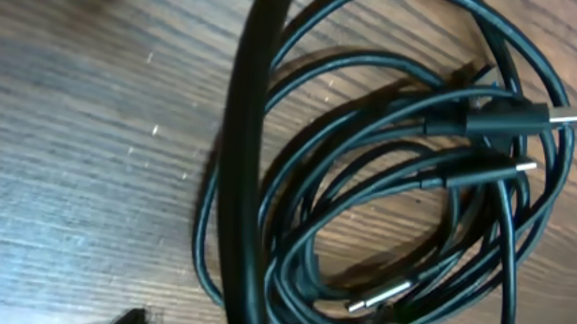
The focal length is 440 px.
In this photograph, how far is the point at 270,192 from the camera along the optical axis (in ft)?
0.520

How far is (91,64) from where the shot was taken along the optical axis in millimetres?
124

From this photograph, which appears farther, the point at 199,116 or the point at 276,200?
the point at 276,200

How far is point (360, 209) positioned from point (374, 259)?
0.032 m

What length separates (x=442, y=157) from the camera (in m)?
0.167

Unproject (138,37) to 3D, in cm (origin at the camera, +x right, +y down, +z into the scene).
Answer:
(-4.3, -3.6, 12.5)

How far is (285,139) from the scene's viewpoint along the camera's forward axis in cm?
15.7

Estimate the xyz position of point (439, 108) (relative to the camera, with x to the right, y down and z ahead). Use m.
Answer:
(0.055, -0.019, 0.164)

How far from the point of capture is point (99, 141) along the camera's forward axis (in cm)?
13.4

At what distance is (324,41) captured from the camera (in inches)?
5.75

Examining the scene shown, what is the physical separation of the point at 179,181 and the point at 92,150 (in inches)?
1.18

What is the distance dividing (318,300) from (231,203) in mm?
142

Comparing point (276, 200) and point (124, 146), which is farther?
point (276, 200)

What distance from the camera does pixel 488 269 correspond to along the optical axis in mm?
198

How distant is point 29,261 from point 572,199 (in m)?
0.251

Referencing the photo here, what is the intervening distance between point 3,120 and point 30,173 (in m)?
0.018

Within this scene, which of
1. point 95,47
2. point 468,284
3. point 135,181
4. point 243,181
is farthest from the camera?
point 468,284

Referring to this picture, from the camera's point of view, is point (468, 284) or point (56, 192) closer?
point (56, 192)

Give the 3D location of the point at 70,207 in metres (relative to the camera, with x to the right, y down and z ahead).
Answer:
(-0.072, 0.015, 0.140)

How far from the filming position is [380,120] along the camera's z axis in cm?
15.6

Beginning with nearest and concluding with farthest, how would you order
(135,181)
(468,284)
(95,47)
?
1. (95,47)
2. (135,181)
3. (468,284)

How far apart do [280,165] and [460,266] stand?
110 millimetres

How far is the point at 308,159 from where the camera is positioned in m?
0.161
